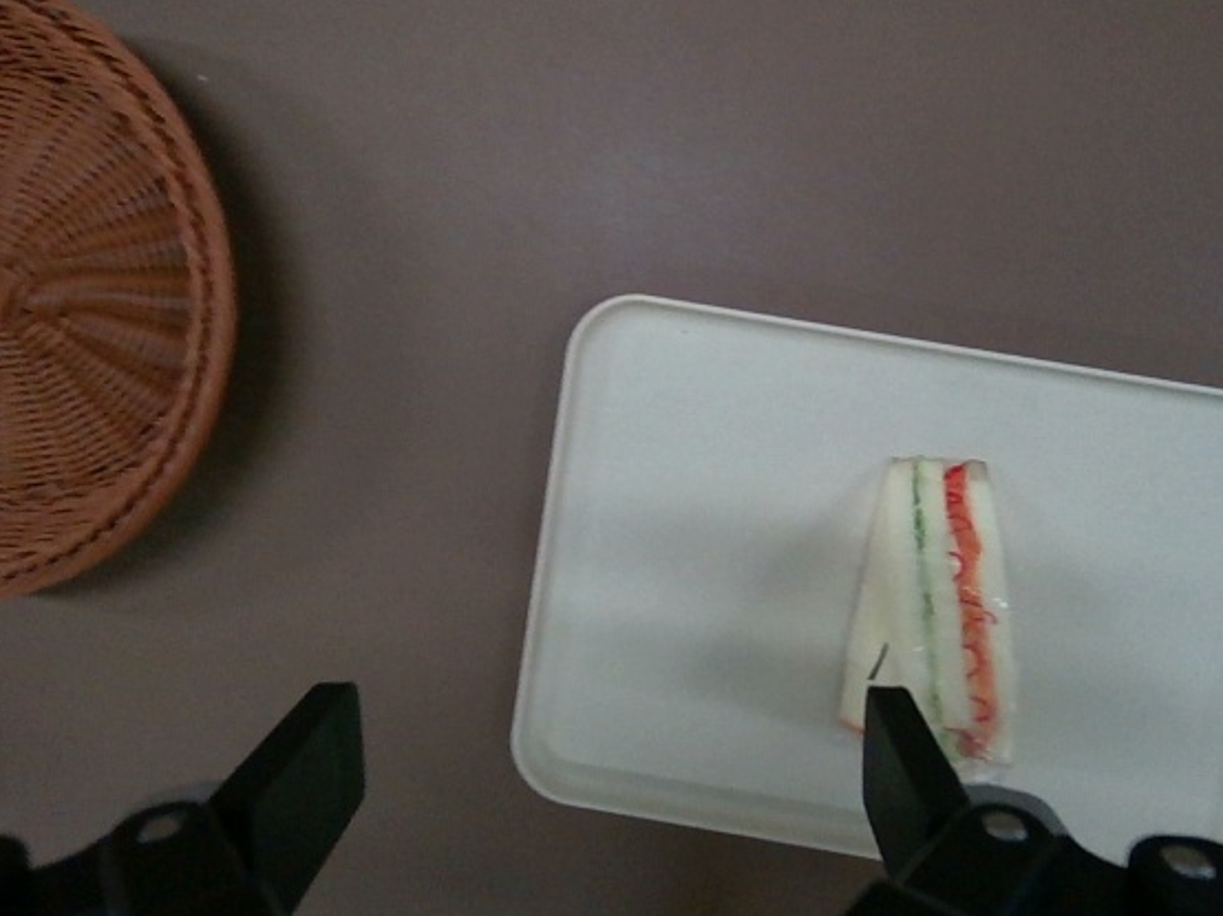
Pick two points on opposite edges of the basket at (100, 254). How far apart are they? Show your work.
Actual size: about 23.5 cm
Opposite edges: (103, 29), (103, 557)
Apparent size = 557 - 29 = 528 px
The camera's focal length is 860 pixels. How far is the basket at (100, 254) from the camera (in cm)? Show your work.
Distance = focal length * actual size / apparent size = 860 * 23.5 / 528 = 38.3 cm
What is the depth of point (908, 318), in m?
0.421
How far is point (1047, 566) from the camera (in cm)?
42.7
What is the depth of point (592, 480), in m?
0.434
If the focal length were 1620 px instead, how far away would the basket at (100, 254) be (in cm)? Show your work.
Distance = focal length * actual size / apparent size = 1620 * 23.5 / 528 = 72.1 cm
